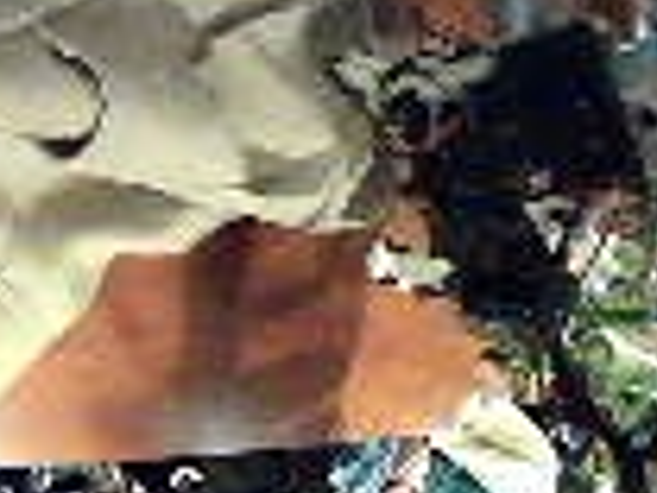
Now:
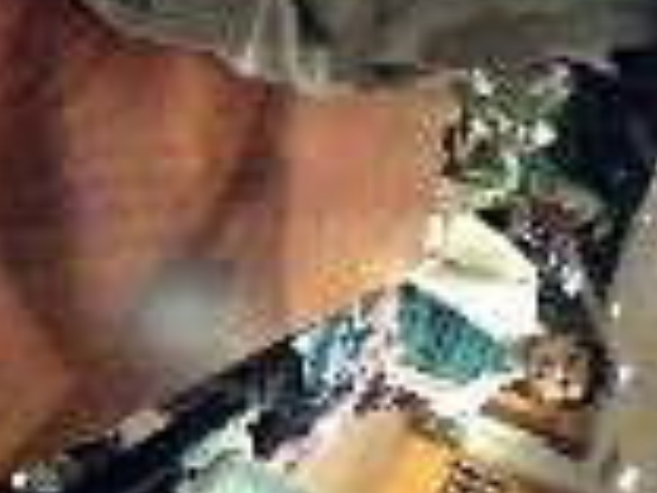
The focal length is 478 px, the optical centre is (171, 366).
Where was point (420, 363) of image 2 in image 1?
out of view
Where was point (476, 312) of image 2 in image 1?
[497, 487]
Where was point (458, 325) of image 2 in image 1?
out of view
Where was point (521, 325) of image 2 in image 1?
out of view
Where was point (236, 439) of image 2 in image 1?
out of view
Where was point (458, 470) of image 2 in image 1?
out of view
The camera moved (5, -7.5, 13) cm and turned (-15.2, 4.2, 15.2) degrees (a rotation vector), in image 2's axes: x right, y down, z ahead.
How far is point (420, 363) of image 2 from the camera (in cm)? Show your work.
Match in image 1: out of view, so can't triangulate
Depth ~ 121.9 cm
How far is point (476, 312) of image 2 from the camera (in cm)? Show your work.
Match in image 1: (497, 487)
Lens distortion: too large to triangulate
Depth ~ 105.0 cm
